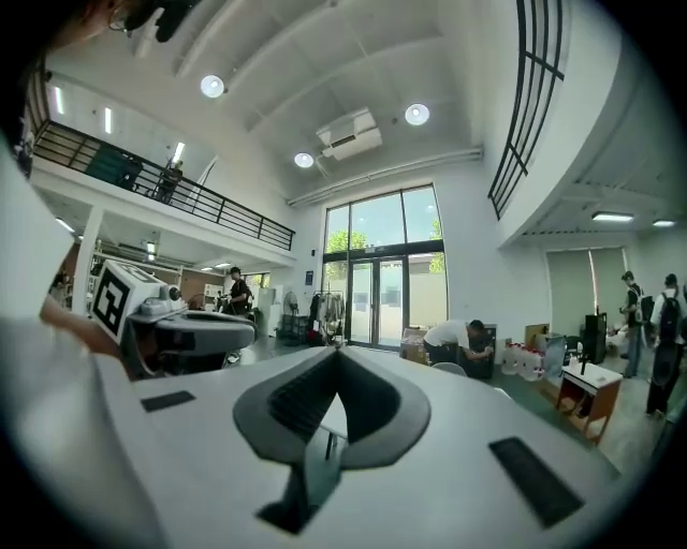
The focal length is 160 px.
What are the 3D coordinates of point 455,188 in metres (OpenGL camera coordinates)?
(2.939, 2.142, -3.414)

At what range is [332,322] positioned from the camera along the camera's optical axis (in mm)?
4384

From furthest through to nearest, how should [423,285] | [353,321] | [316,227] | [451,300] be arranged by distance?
[316,227] > [353,321] > [423,285] > [451,300]

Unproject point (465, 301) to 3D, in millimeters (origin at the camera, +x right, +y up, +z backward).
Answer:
(2695, -683, -3007)

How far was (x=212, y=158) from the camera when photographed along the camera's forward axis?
139.81 inches

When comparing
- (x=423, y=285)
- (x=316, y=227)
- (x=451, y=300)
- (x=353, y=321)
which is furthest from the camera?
(x=316, y=227)

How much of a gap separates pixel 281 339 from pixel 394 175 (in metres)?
6.236

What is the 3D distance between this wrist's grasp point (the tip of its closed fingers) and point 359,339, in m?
4.614

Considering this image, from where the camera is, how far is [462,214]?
10.752ft

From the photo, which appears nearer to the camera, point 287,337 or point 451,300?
point 451,300

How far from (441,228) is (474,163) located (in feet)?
7.248

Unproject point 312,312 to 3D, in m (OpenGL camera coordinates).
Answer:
(-0.866, -1.243, -4.658)

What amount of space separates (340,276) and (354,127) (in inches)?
158.93

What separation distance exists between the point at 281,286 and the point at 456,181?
627.5 cm

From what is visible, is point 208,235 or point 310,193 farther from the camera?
point 310,193

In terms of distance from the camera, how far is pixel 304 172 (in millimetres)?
5055

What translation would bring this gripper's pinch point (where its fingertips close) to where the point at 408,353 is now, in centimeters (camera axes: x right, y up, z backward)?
(130.1, -156.4, -272.0)

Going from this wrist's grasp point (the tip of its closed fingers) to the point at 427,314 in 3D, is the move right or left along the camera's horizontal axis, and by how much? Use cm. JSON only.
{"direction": "right", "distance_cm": 207.6}

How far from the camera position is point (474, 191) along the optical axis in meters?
3.124

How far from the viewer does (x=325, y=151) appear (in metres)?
4.006

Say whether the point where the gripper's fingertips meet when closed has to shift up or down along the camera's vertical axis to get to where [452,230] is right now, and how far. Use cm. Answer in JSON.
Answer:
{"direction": "up", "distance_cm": 103.3}

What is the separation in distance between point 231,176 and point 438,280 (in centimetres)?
662.0

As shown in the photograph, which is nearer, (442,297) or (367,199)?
(442,297)

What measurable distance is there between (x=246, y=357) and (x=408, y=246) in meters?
4.789

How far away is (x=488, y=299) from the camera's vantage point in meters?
2.721

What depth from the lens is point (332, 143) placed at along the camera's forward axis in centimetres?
338.9

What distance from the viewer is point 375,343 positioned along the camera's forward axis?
404.0 centimetres
